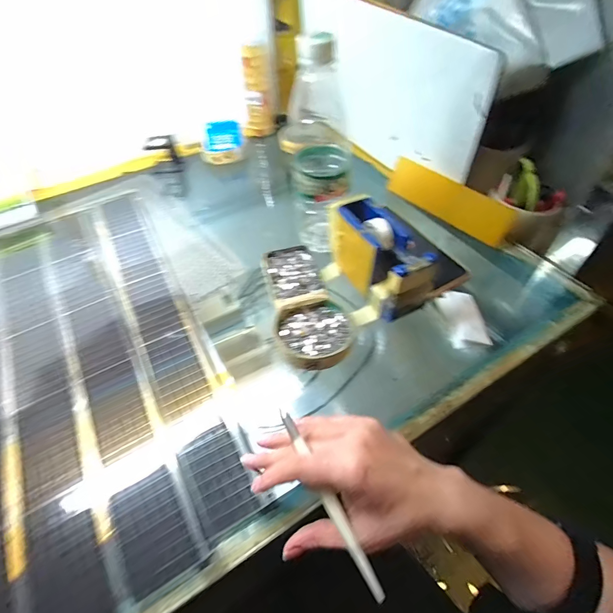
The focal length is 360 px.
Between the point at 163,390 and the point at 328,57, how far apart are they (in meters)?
0.34

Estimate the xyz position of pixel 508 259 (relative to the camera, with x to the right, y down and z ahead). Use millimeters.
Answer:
(262, -61, 470)

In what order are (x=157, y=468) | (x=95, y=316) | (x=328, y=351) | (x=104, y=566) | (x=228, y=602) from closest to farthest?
(x=104, y=566)
(x=157, y=468)
(x=328, y=351)
(x=95, y=316)
(x=228, y=602)

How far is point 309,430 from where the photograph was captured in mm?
294

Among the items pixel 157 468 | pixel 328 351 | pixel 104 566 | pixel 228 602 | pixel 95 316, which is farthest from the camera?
pixel 228 602

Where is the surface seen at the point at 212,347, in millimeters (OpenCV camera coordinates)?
(-99, 43, 382)

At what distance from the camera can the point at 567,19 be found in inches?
15.81

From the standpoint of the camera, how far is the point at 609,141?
0.38 meters

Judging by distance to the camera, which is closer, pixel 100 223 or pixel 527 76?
pixel 527 76

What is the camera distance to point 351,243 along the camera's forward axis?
403mm

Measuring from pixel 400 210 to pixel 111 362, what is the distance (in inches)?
18.99

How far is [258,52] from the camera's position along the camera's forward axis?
2.024 feet

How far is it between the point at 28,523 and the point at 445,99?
1.955 feet

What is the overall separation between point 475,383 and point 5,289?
1.804ft

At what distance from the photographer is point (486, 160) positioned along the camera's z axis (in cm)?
53.0

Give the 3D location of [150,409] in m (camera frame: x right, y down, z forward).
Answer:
(-0.145, 0.096, 0.335)

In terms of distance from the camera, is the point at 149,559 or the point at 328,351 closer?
the point at 149,559

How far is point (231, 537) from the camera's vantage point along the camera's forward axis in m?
0.27

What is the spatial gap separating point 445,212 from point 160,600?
530mm

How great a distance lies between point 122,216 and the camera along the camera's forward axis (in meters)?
0.54

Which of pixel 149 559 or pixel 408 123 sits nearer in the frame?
pixel 149 559

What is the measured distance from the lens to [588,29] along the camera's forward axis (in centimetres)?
38.2

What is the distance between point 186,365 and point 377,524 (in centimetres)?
22.6
